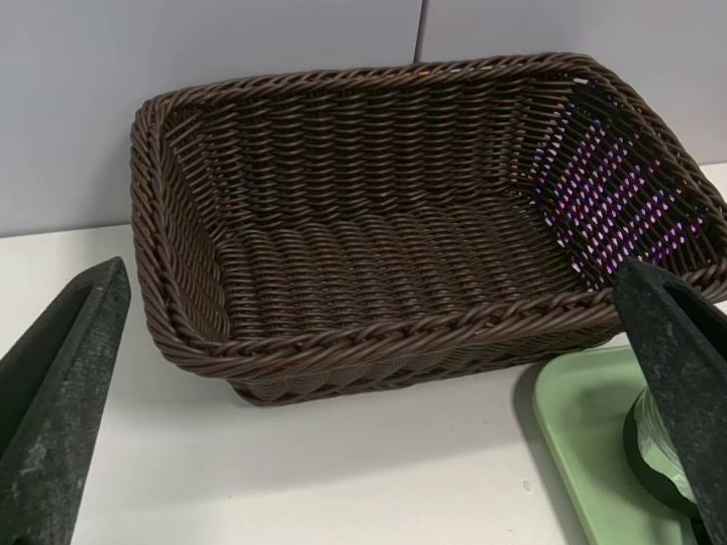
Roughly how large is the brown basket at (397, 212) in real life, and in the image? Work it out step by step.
Physical span ≈ 29.8 cm
Edge pixels: (138, 258), (706, 179)
Apparent span = √((706 − 138)² + (258 − 179)²) = 573 px
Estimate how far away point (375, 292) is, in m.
0.410
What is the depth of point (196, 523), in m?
0.327
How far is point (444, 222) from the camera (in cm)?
44.9
